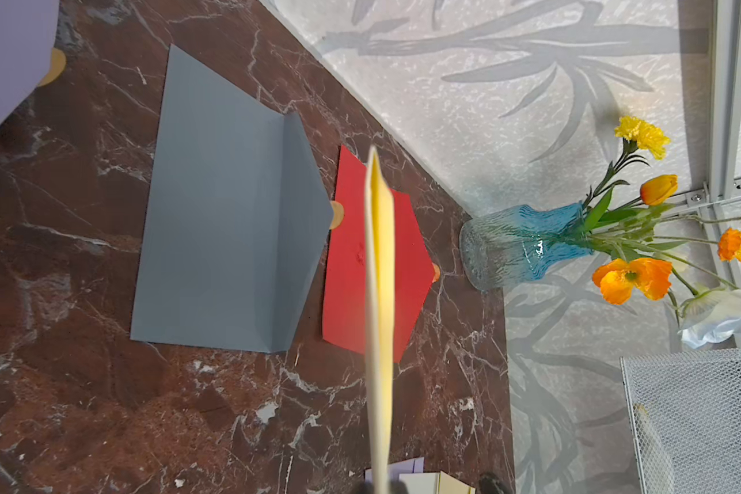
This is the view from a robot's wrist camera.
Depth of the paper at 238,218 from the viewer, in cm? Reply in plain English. The z-distance from the camera to the paper at 238,218 is 33.1 centimeters.
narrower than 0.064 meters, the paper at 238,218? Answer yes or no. no
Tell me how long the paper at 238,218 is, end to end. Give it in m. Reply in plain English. In real life, the paper at 238,218 is about 0.219 meters long.
